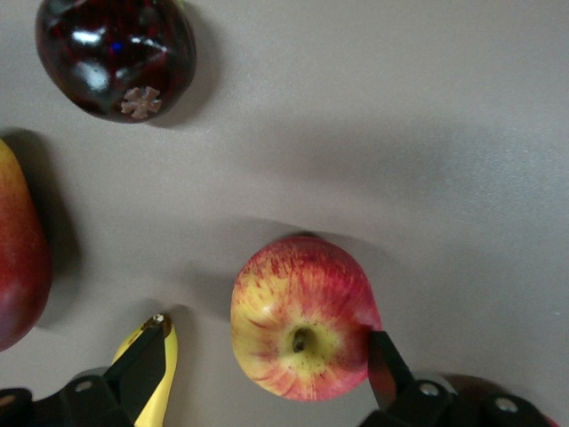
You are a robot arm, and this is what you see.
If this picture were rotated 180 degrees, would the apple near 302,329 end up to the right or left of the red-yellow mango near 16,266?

left

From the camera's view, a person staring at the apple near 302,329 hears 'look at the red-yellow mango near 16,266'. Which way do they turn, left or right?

left

